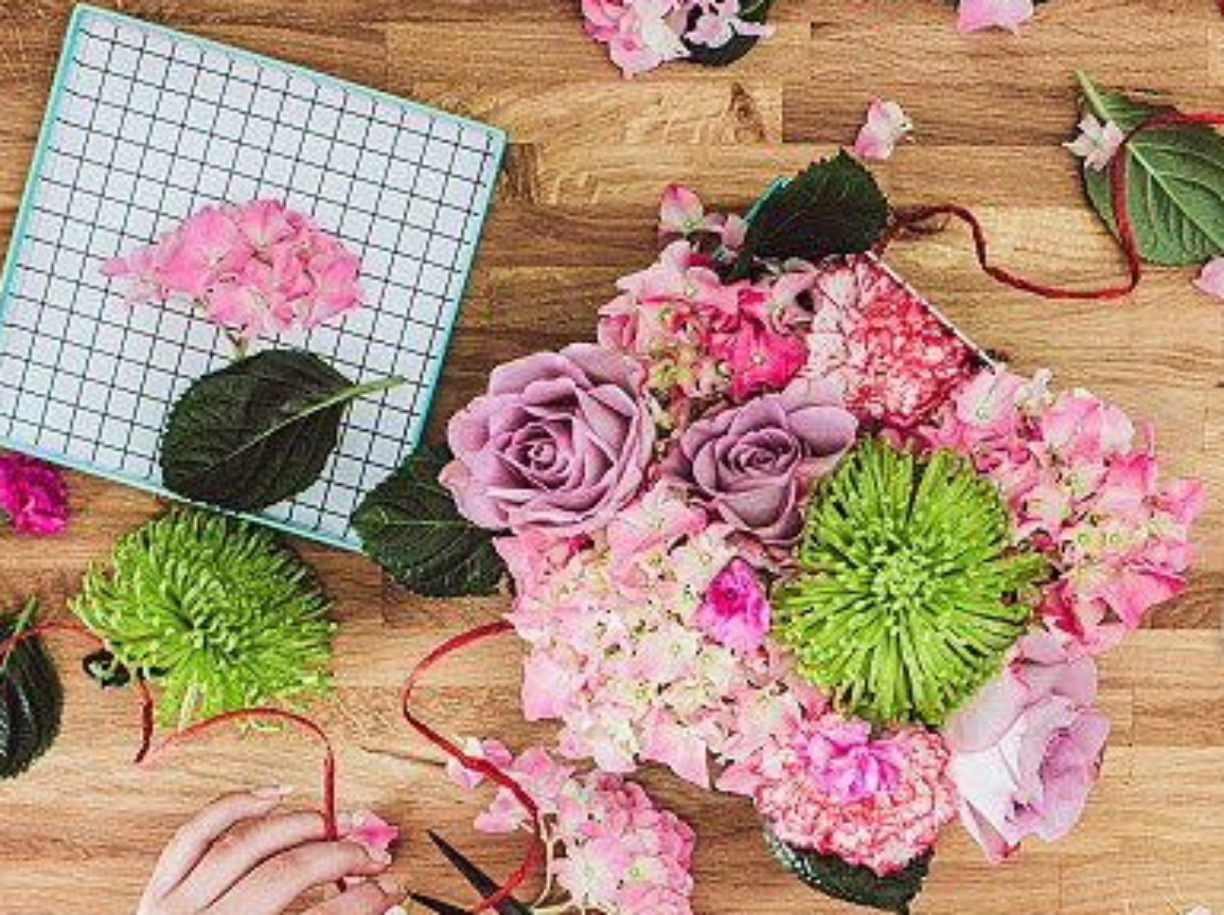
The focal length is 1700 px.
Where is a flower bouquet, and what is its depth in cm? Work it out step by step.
Pixel: (802, 541)
Endpoints: (478, 395), (1095, 681)
Apparent size = √((1095 - 478)² + (681 - 395)²) = 680 px
Real size ≈ 23.8 cm
Depth = focal length · real size / apparent size = 1700 · 23.8 / 680 = 59.5 cm
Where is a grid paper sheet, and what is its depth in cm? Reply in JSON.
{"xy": [189, 160], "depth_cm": 70.8}
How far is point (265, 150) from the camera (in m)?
0.709
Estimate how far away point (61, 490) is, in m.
0.726
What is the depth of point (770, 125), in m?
0.728
